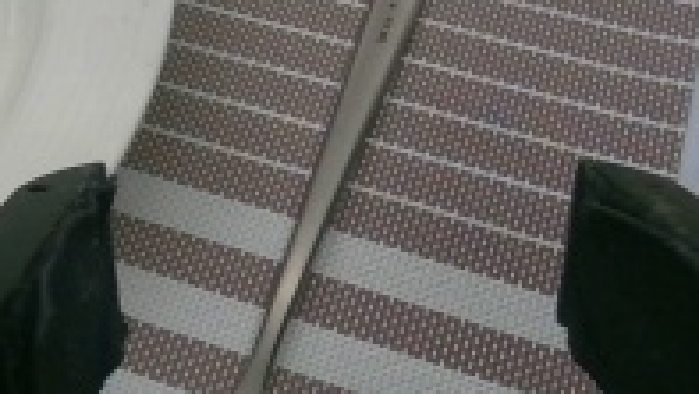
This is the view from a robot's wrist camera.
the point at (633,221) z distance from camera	3.6 in.
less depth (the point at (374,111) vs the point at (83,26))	The point at (83,26).
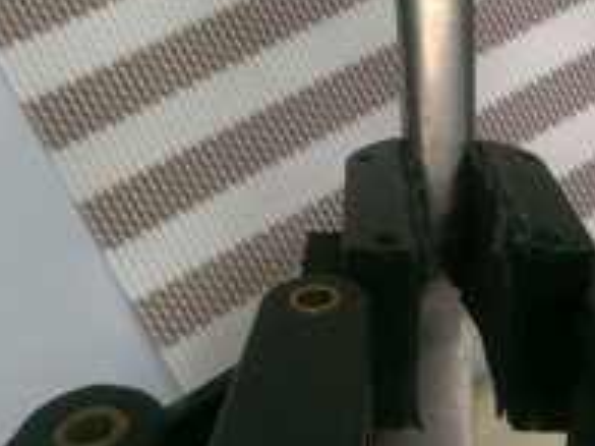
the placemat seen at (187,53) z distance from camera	5.6 in.
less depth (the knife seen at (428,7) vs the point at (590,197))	The knife seen at (428,7).
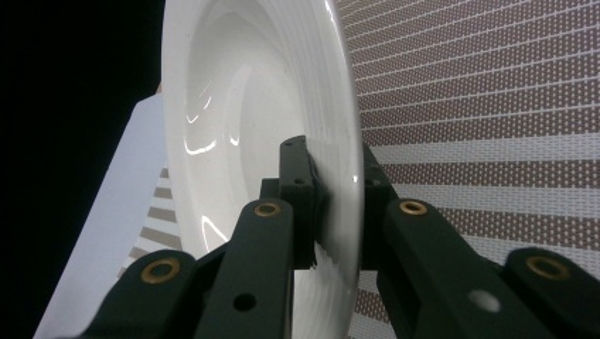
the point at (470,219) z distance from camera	5.3 in.
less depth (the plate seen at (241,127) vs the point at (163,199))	The plate seen at (241,127).
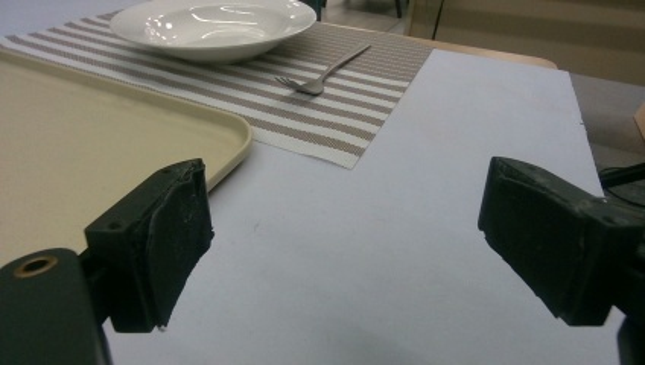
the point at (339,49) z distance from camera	15.5 in.
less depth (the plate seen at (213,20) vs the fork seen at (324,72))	The fork.
